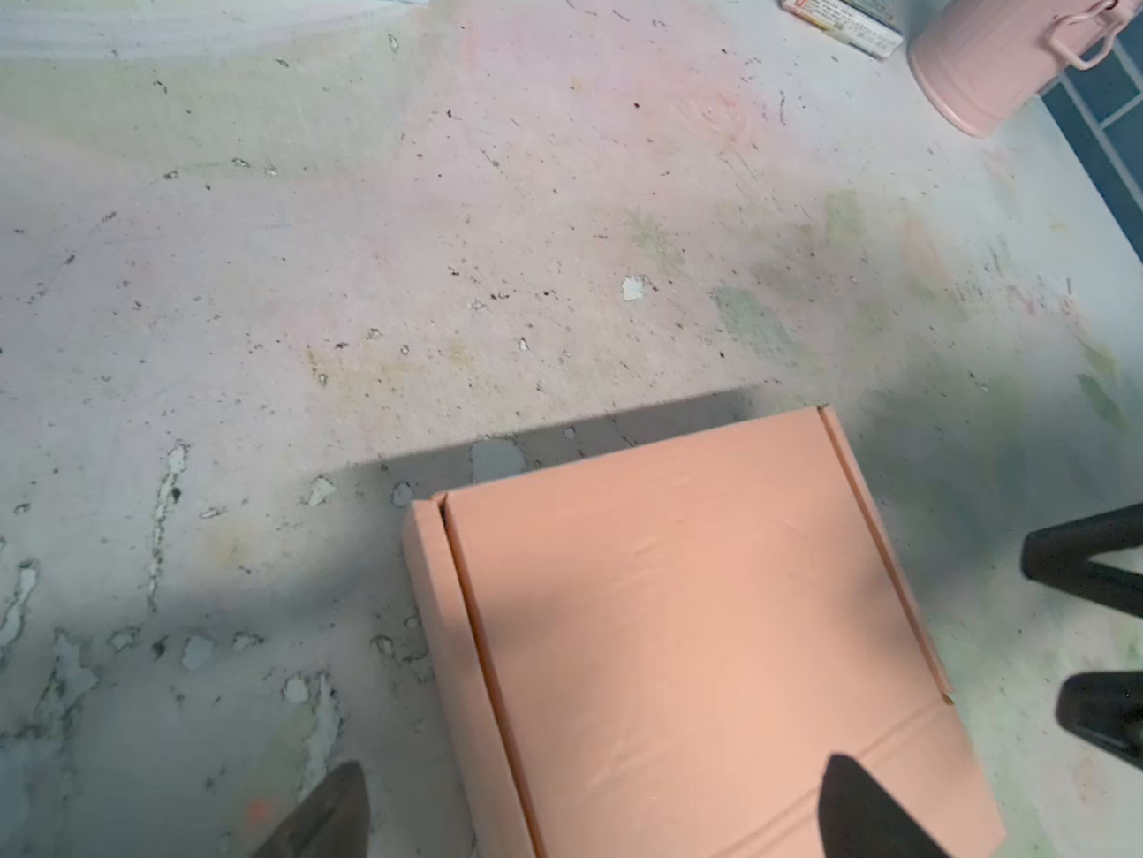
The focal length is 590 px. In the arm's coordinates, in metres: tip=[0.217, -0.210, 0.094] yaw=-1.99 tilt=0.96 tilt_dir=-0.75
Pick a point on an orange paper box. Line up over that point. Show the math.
Orange paper box: pixel (674, 626)
Spot straight below the gripper: (492, 771)
Offset right in the picture: about 0.048 m
Offset up in the picture: about 0.031 m
Picture right, in the arm's axes = (cos(yaw), sin(yaw)) = (cos(-1.99), sin(-1.99)) = (-0.407, -0.913)
Picture up, in the arm's axes = (-sin(yaw), cos(yaw)) = (0.913, -0.407)
Move = offset right * picture right + offset up * picture up = 0.048 * (-0.407, -0.913) + 0.031 * (0.913, -0.407) = (0.009, -0.056) m
Goal = tip + move = (0.217, -0.210) + (0.009, -0.056) = (0.226, -0.266) m
Length of the move = sqrt(0.009^2 + (-0.056)^2) = 0.057 m
Lined up already (within 0.02 m)? 0.057 >= 0.02, so no
